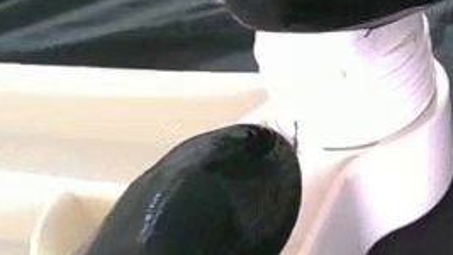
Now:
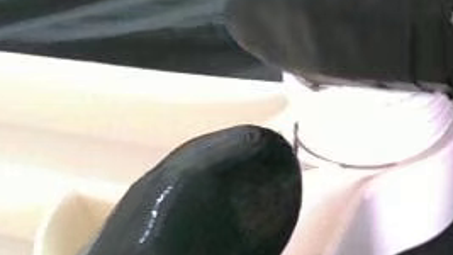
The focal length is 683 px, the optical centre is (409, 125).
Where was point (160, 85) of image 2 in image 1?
[127, 82]
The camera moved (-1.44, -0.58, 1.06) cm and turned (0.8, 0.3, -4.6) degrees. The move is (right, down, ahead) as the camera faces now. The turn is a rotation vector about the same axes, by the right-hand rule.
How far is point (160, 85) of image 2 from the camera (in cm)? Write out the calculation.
Match in image 1: (127, 82)
Lens distortion: small
With the camera's turn undone = (127, 82) rotated by (-0.8, -0.3, 4.6) degrees = (127, 69)
Shift in x = 127 - 160 = -33 px
Pixels from centre = 127 - 409 = -282 px
Depth = (focal length * move right - pixels from centre * move ahead) / shift = (683 * (-1.44) - (-282) * 1.06) / (-33) = (-983.52 - (-298.92)) / (-33) = -684.6 / (-33) = 20.7 cm
